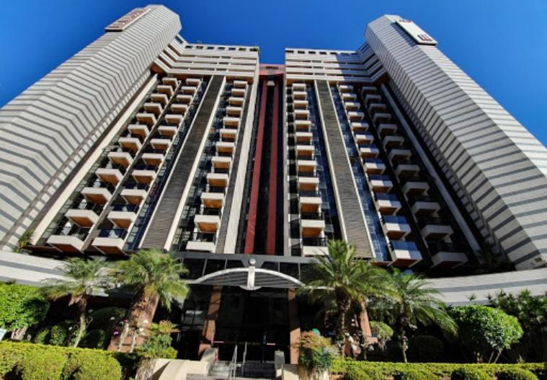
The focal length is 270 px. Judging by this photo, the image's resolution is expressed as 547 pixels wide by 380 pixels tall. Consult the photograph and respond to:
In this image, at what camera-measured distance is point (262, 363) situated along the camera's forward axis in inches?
651

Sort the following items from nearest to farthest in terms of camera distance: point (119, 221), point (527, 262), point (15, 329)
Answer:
1. point (15, 329)
2. point (527, 262)
3. point (119, 221)

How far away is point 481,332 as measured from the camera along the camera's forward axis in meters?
15.3

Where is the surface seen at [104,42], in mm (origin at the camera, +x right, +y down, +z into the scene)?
(-29961, -26136, 47094)

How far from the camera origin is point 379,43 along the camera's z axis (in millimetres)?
57812

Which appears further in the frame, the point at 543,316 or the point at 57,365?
the point at 543,316

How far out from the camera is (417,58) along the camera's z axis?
47.8m

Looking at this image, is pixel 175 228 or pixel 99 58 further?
pixel 99 58

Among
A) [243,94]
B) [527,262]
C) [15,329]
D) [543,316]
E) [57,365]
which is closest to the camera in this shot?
[57,365]

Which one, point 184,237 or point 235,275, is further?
point 184,237

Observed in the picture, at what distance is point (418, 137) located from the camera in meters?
42.3

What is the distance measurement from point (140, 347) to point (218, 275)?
757 centimetres

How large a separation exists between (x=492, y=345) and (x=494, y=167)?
71.2 ft

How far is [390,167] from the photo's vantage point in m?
39.0

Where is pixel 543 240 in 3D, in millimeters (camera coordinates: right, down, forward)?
(23699, 4424, 23344)

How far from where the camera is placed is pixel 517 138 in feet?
100

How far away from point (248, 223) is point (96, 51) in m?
39.1

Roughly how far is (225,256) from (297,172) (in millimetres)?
17305

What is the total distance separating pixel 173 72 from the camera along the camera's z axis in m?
56.4

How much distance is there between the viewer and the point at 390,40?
5544 centimetres

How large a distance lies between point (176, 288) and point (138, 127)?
3126 centimetres

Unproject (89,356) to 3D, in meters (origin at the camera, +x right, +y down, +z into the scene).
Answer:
(-8.21, 7.44, 11.89)

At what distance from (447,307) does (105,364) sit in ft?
71.1
